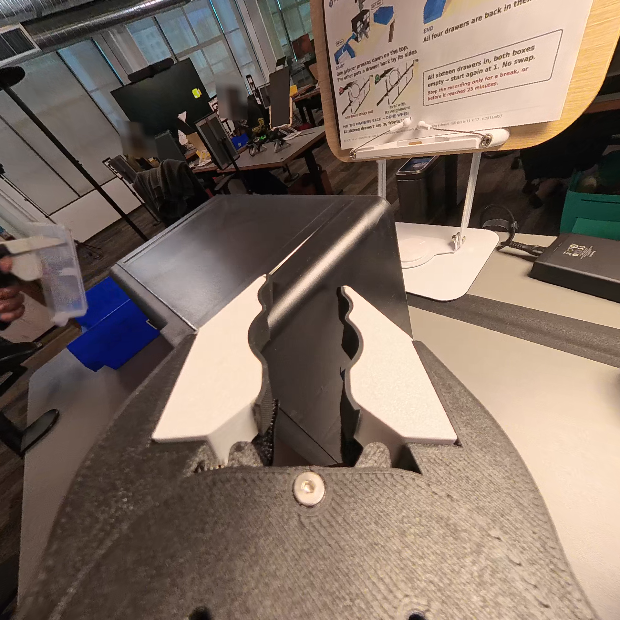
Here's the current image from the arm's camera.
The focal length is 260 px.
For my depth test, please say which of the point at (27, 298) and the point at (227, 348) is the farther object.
The point at (27, 298)
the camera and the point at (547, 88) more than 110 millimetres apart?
Yep
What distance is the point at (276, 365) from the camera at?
About 149 millimetres
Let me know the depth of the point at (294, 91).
About 3901 millimetres
